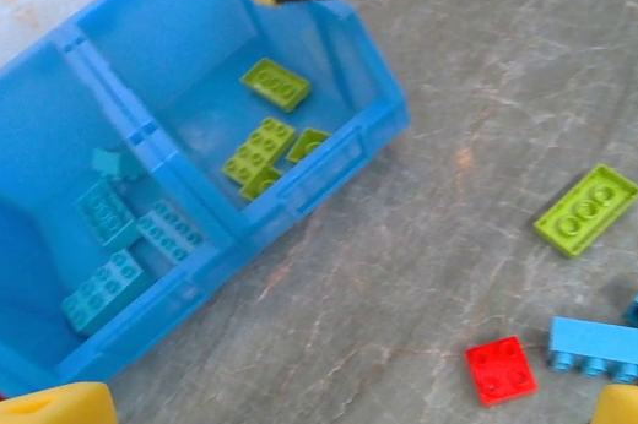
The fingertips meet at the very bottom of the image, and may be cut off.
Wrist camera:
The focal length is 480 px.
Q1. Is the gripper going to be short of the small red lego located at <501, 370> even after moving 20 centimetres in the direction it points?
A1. No.

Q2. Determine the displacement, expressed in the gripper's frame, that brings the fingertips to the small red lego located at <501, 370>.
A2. Right by 85 millimetres, down by 121 millimetres and forward by 144 millimetres.

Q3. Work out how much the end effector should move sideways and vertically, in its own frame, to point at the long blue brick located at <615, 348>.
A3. Right by 139 millimetres and down by 96 millimetres.

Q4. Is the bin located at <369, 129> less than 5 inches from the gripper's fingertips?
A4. No.

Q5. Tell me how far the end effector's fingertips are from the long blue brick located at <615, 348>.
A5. About 215 millimetres.

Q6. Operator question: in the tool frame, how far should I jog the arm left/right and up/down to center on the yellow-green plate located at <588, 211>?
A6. Right by 154 millimetres and down by 55 millimetres.

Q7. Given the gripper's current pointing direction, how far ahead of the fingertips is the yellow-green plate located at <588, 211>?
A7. About 221 millimetres.

